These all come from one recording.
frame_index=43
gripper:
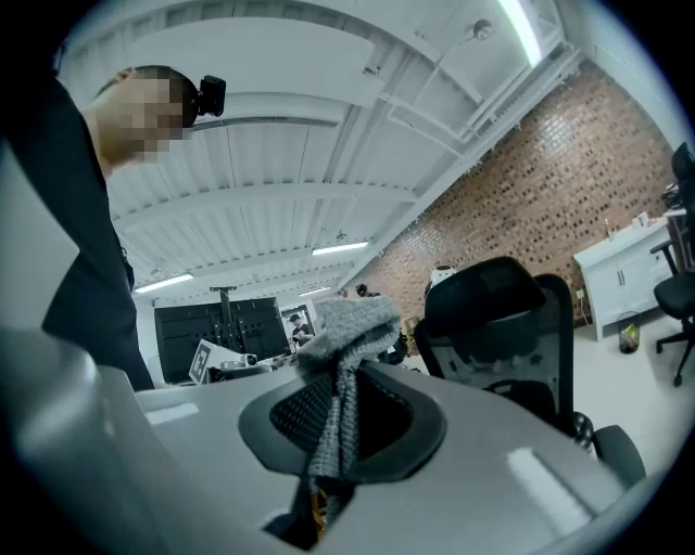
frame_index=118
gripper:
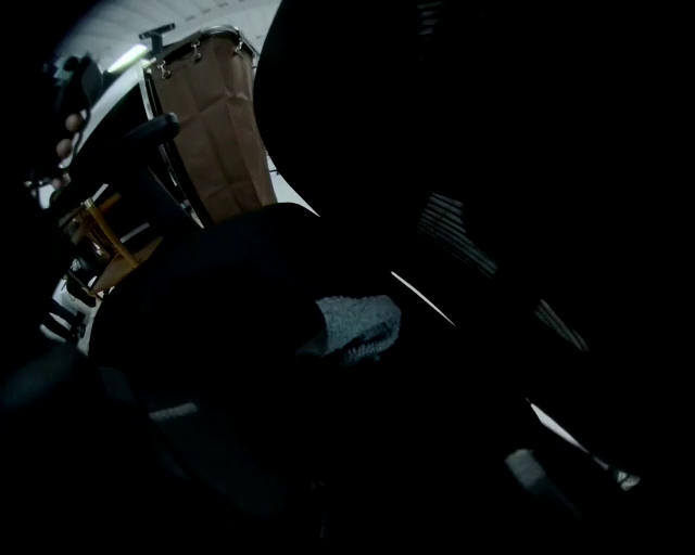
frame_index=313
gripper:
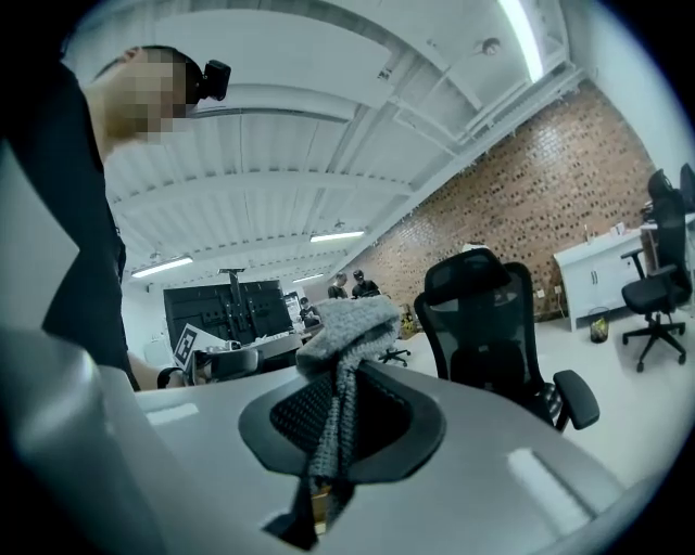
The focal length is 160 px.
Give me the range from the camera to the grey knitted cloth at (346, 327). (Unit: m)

roughly 0.10 meters

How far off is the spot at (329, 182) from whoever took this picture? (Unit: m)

roughly 2.05 meters

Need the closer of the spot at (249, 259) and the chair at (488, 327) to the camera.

the chair at (488, 327)

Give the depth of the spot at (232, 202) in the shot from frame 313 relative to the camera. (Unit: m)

roughly 1.87 meters

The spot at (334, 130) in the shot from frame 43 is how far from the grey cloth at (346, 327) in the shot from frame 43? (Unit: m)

roughly 1.95 meters

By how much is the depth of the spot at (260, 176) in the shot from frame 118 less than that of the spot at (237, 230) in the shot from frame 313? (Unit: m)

1.86 meters

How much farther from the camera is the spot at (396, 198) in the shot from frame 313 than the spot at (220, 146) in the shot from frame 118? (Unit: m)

2.75 meters

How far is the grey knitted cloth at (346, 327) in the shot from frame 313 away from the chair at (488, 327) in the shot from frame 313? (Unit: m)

roughly 0.73 meters

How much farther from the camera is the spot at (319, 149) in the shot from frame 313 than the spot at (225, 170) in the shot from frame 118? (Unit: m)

1.13 meters

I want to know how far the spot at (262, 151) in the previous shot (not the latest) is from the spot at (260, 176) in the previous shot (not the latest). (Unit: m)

roughly 0.15 meters

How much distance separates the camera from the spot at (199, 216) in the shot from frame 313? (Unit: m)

roughly 1.76 meters

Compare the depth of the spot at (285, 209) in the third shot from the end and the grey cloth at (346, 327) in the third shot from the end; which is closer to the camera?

the grey cloth at (346, 327) in the third shot from the end

